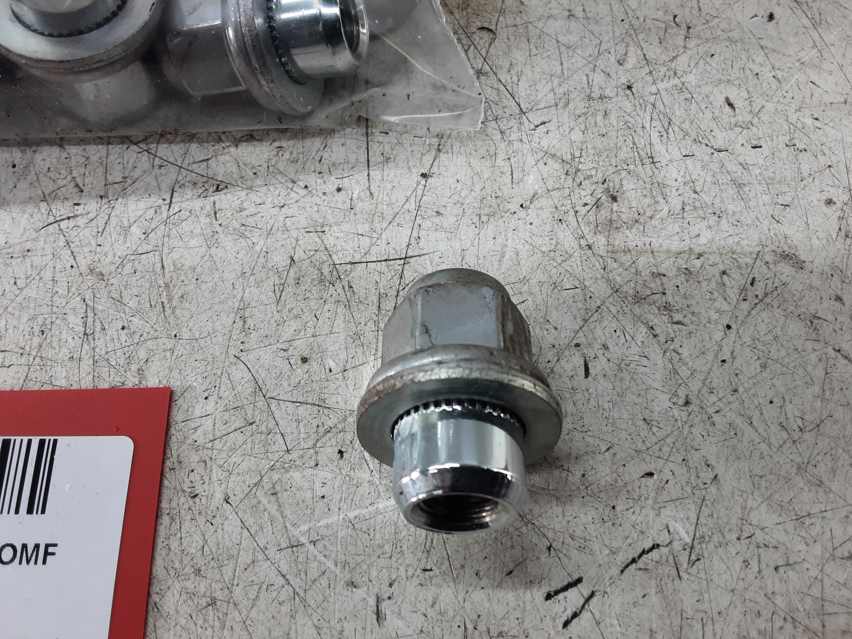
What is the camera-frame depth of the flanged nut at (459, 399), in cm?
10.3
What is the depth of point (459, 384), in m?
0.088
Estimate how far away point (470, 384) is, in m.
0.088
